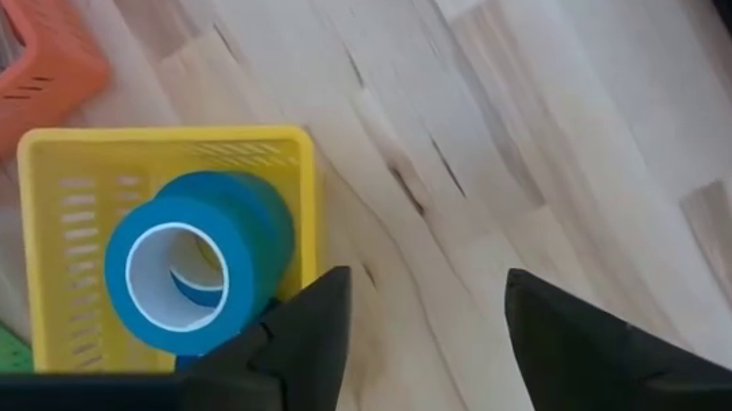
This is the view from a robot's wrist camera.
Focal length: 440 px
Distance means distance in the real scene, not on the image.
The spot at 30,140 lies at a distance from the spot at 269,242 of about 94 mm.
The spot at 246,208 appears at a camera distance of 178 mm.
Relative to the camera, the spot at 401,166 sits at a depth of 201 mm.
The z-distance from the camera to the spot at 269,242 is 180 mm.
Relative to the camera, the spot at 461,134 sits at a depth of 196 mm.
